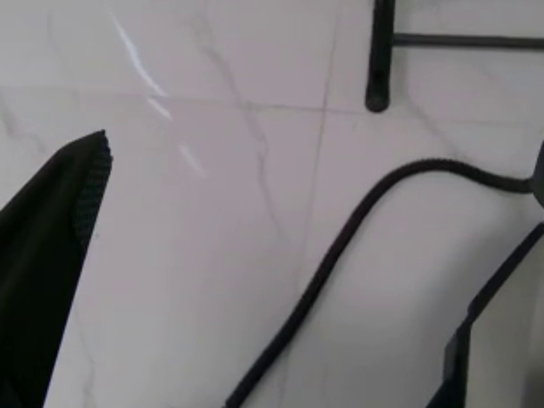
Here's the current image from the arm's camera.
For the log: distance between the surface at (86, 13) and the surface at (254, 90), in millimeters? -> about 400mm
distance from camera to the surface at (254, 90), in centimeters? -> about 100.1cm
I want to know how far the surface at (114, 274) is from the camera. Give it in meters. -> about 0.915m
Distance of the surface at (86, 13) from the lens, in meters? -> about 1.115m
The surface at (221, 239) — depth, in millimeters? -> about 913mm
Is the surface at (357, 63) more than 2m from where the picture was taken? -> no
